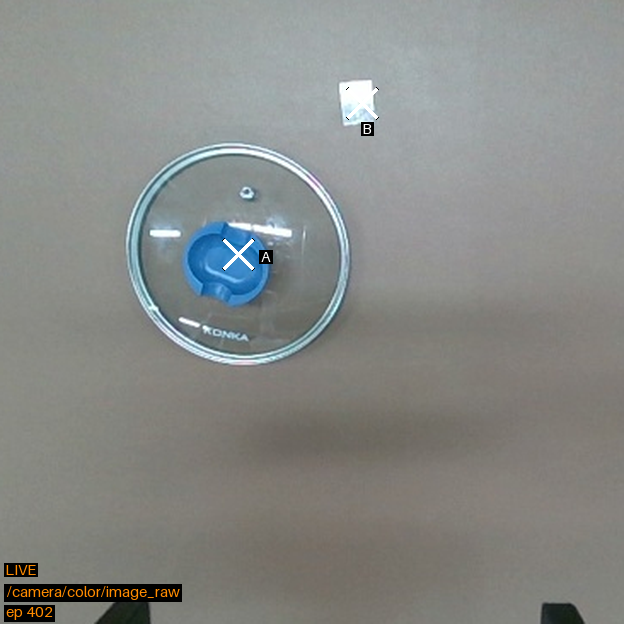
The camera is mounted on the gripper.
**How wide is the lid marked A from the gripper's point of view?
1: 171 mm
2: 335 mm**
1

